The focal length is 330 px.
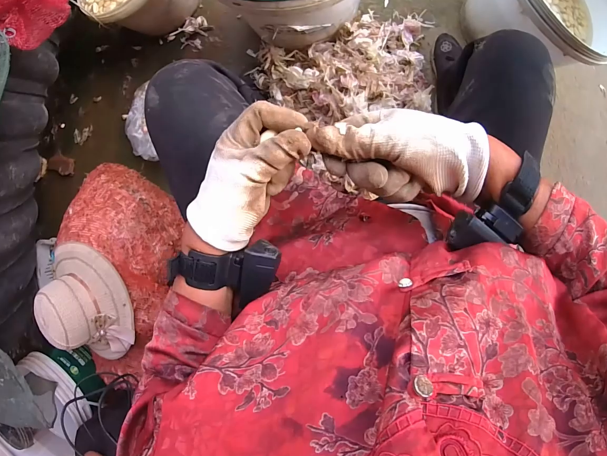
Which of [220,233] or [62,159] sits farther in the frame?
[62,159]

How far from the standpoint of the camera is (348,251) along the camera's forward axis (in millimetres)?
312

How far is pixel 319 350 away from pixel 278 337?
42 mm

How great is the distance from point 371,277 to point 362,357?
0.196 ft

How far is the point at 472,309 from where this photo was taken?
173mm

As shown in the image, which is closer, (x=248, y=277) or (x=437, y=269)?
(x=437, y=269)

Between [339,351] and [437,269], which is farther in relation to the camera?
[437,269]

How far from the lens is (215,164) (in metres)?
0.274

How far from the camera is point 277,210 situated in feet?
1.201

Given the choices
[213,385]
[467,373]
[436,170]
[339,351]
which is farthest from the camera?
[436,170]

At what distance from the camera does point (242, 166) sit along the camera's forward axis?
263 mm

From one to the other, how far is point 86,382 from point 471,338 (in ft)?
3.172

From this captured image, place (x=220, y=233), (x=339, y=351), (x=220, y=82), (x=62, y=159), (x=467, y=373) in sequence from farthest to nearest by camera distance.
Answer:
1. (x=62, y=159)
2. (x=220, y=82)
3. (x=220, y=233)
4. (x=339, y=351)
5. (x=467, y=373)

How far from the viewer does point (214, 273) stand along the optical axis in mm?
295

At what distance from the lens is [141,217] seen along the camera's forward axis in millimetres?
681

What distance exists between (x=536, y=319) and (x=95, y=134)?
3.631ft

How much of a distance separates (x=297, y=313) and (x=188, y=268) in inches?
4.89

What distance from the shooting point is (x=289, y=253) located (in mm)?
341

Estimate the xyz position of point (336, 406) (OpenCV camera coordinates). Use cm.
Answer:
(1.8, 9.8, 15.8)

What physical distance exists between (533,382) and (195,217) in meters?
0.286

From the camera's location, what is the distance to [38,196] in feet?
2.912

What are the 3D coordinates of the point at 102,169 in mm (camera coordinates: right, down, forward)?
(-536, -158, 736)

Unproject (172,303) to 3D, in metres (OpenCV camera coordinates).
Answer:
(-0.129, 0.074, 0.296)
